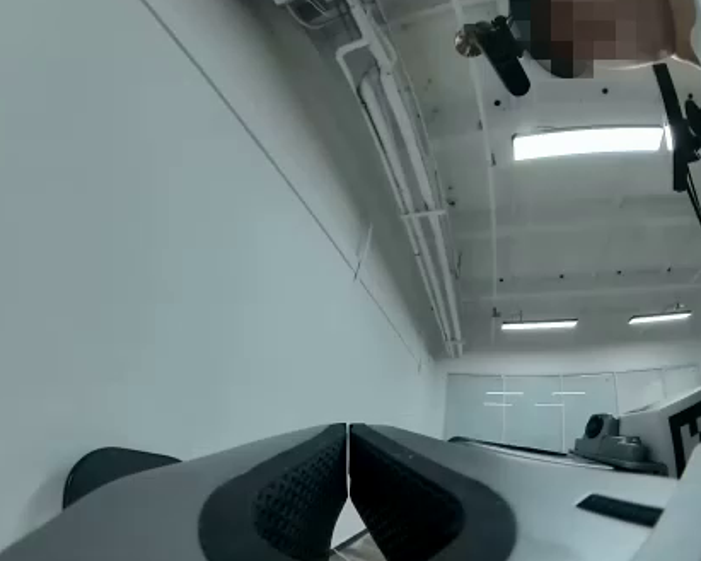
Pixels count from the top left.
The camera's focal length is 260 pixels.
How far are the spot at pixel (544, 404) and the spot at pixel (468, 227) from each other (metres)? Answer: 3.13 m.
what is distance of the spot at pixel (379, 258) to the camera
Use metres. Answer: 2.21 m.
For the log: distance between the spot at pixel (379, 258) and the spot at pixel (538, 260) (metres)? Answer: 2.41 m.
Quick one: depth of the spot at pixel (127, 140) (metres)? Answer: 0.59 m.
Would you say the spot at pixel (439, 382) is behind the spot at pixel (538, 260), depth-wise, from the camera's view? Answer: Yes.
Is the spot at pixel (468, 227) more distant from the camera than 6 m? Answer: No.
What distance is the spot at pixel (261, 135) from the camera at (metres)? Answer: 1.11 m.
